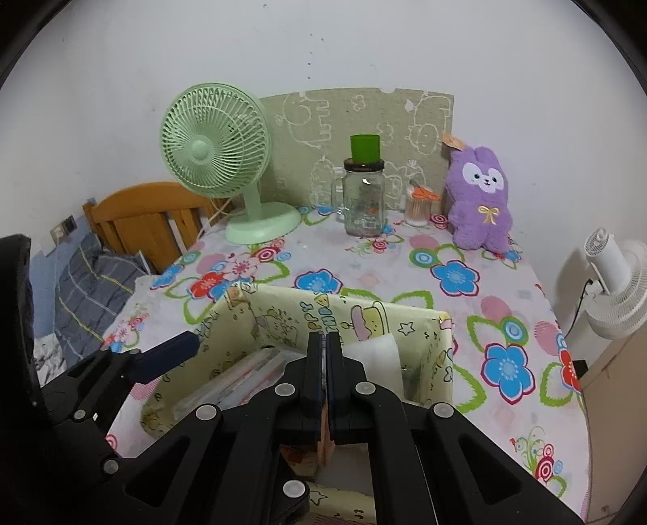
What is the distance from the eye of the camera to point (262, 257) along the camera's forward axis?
0.44 meters

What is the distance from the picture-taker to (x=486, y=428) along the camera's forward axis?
17.2 cm

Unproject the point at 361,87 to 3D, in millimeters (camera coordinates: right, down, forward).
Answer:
(82, -390, 400)

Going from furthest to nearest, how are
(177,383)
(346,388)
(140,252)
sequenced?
(140,252) > (177,383) > (346,388)

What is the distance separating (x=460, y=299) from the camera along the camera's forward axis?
31.3 centimetres

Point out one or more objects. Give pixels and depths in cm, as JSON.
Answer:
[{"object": "white foam block", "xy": [378, 355], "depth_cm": 18.5}, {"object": "purple plush toy", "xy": [481, 202], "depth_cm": 36.8}, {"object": "yellow cartoon-print box", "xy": [279, 319], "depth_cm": 23.1}]

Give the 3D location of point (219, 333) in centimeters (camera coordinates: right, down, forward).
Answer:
(-9.0, 5.0, 20.5)

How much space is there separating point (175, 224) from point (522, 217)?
1059mm

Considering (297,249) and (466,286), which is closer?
(466,286)

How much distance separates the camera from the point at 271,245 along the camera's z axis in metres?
0.47

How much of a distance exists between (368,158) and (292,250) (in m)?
0.21

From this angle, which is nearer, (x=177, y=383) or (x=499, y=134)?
(x=177, y=383)

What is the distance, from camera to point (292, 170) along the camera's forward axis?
0.56 metres

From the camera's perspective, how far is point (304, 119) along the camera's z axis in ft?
1.55

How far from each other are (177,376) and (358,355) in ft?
0.48

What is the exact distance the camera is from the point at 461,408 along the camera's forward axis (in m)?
0.20

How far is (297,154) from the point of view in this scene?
53.1 centimetres

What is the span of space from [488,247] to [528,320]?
173 mm
